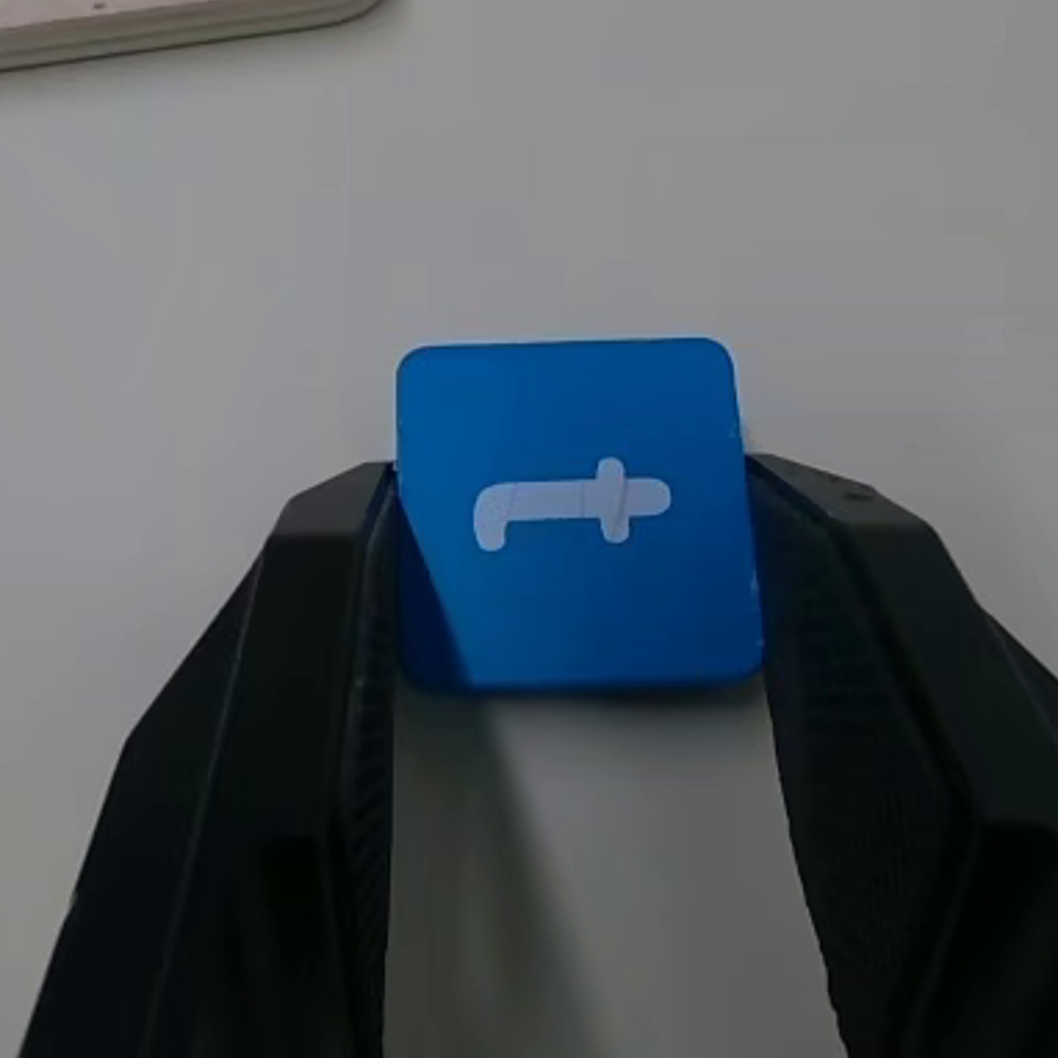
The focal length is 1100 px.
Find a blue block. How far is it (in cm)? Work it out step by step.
Pixel: (574, 497)
Endpoints: (572, 345), (583, 688)
Apparent size = sqrt((583 - 572)^2 + (688 - 345)^2) = 343 px
True size ≈ 2.9 cm
Depth = focal length * true size / apparent size = 1100 * 2.9 / 343 = 9.3 cm
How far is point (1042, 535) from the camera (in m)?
0.103
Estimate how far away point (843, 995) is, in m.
0.073
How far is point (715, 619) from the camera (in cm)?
8.7
